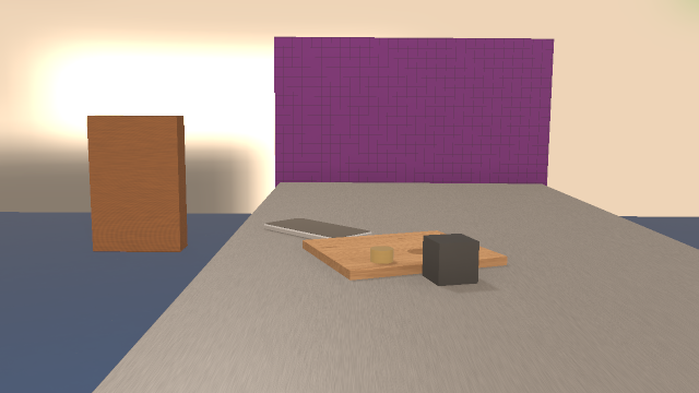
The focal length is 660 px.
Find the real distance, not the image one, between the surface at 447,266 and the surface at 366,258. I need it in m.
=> 0.106
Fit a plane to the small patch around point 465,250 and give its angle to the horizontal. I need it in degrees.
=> 90
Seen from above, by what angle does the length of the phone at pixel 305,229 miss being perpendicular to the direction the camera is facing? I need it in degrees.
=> 44
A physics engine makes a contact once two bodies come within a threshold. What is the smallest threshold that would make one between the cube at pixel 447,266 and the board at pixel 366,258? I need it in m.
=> 0.008
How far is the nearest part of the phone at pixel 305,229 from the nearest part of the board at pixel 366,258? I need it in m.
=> 0.005
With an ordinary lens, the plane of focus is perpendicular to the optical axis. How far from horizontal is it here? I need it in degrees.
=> 82
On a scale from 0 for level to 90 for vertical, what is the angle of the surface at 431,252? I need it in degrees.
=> 90
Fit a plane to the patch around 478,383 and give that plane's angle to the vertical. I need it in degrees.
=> 90
